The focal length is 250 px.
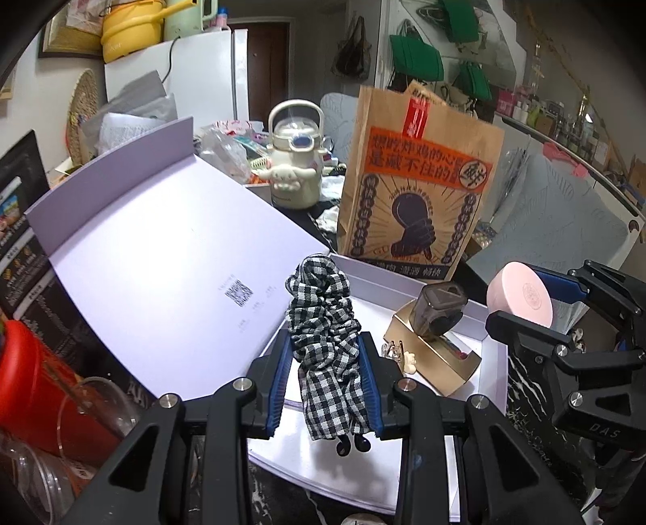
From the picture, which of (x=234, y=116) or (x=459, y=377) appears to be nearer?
(x=459, y=377)

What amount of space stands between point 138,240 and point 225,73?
776mm

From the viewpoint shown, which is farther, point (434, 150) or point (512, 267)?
point (434, 150)

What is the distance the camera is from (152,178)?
21.9cm

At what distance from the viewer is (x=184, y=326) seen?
169 millimetres

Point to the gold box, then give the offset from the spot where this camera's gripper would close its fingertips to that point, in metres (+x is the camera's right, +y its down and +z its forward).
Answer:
[438, 364], offset (0.110, 0.051, 0.074)

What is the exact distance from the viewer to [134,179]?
0.649 feet

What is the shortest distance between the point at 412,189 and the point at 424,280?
12.8cm

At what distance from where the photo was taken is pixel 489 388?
0.634ft

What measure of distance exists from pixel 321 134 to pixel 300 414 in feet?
1.337

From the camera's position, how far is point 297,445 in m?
0.181

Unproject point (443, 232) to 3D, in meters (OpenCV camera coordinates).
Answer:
(0.136, -0.046, 0.253)

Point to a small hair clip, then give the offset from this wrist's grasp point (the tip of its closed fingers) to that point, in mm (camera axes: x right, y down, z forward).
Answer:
(398, 351), offset (69, 36, 77)

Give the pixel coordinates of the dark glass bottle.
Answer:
[438, 313]

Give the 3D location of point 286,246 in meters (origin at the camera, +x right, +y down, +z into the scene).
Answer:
(-0.037, -0.027, 0.253)

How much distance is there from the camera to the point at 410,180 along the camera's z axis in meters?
0.219

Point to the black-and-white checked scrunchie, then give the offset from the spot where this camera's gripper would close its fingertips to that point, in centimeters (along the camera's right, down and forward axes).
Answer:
(325, 323), offset (0.2, -1.2, -1.8)

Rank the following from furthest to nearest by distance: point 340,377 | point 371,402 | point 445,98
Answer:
point 445,98 > point 340,377 > point 371,402

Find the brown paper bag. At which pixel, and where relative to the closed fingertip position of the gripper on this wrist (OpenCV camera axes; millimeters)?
(416, 194), offset (96, -115, 99)

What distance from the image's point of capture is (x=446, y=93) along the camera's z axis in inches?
62.13

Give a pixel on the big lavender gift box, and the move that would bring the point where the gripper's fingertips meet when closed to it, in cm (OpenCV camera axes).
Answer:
(496,370), offset (18.0, 6.5, 6.4)

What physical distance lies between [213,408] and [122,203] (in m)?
0.241

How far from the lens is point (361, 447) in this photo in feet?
0.338
